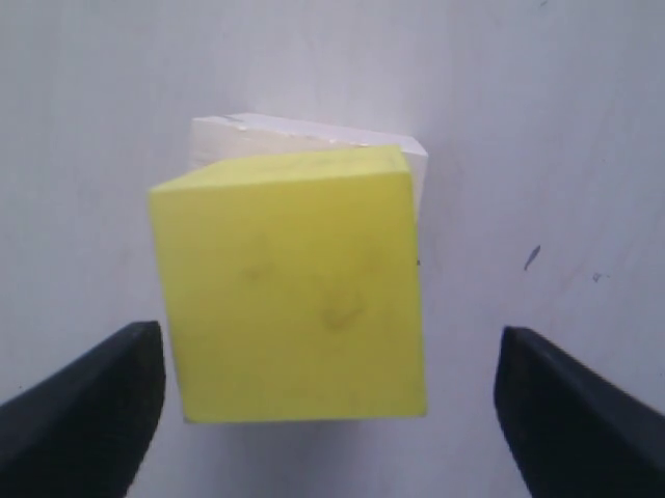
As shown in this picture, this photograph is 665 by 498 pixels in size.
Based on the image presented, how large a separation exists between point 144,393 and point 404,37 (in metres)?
0.186

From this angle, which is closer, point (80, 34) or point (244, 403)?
point (244, 403)

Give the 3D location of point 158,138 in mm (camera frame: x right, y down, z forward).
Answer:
(-84, -43, 252)

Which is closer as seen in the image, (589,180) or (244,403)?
(244,403)

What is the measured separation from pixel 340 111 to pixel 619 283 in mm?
158

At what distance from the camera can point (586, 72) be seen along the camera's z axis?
8.96 inches

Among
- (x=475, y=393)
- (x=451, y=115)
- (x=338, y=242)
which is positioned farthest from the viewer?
(x=475, y=393)

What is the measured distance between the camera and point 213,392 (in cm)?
12.1

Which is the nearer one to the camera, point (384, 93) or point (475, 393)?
point (384, 93)

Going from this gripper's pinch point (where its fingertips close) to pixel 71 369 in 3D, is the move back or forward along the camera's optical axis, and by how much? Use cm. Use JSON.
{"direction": "back", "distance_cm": 2.7}

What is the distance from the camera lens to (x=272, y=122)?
20.1cm

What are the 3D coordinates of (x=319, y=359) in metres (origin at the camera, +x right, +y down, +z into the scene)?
(-0.003, 0.031, 0.118)

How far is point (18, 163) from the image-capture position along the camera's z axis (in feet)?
0.859

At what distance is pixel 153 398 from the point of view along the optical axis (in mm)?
113

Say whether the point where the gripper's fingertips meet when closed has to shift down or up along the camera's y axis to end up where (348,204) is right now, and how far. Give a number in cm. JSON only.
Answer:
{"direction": "up", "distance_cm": 3.6}

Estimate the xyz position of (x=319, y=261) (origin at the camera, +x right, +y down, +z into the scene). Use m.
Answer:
(-0.002, 0.008, 0.112)

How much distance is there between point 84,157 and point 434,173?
0.173m

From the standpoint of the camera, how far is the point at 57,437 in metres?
0.076

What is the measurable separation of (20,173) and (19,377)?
0.117 metres

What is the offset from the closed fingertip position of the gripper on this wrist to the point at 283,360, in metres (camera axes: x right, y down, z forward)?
(-0.013, -0.001, -0.001)

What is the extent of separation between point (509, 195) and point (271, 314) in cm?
16.5

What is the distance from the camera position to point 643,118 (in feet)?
0.755

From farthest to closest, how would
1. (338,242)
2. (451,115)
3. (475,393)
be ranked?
(475,393)
(451,115)
(338,242)

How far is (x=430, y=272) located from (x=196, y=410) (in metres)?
0.158

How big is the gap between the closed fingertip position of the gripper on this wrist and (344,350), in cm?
0.5

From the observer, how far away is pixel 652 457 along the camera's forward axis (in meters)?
0.069

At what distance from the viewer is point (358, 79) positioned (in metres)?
0.237
